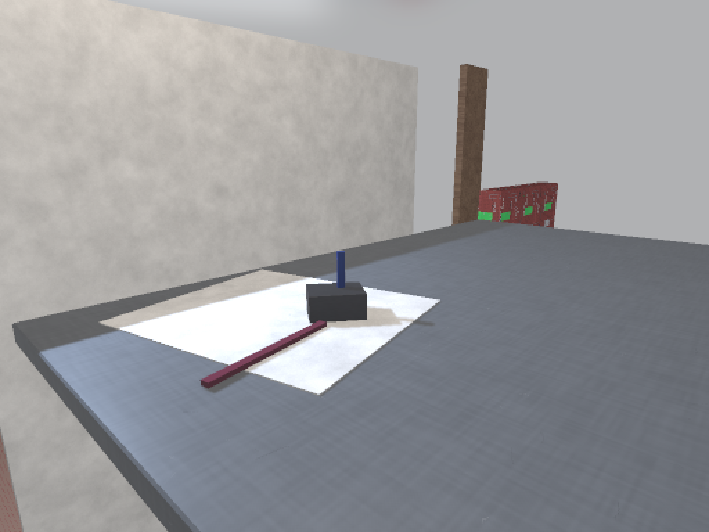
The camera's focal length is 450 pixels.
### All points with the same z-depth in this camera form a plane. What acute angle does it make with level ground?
around 76°

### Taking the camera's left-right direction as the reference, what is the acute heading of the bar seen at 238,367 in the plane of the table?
around 56°

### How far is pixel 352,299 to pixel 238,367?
around 168 millimeters

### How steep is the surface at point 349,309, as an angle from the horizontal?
around 90°

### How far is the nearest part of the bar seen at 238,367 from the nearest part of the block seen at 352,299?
around 6 millimeters

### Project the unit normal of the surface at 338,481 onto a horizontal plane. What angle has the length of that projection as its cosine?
around 90°

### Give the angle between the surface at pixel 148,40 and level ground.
around 90°

